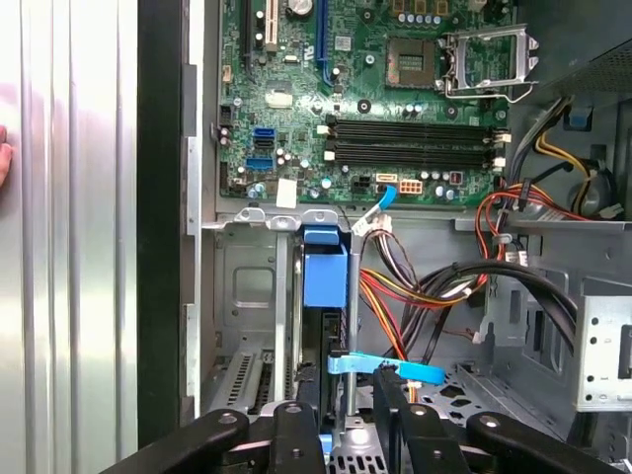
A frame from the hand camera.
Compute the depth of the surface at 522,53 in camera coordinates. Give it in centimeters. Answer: That's 31.1 cm.
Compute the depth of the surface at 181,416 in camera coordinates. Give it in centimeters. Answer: 18.1 cm.
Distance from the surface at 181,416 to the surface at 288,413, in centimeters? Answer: Straight line: 9.5 cm.
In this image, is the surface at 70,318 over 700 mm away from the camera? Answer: no
